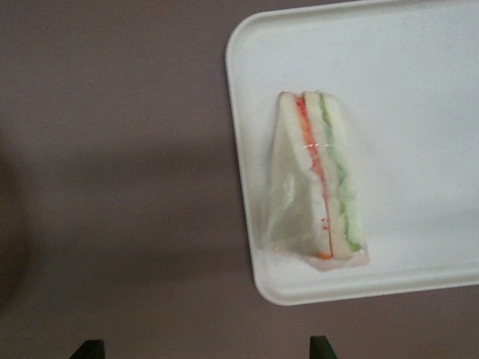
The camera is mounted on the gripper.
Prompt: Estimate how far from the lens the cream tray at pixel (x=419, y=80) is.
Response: About 30.3cm.

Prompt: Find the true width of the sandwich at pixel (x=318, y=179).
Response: About 7.5cm.

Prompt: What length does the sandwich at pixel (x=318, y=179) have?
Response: About 16.9cm.

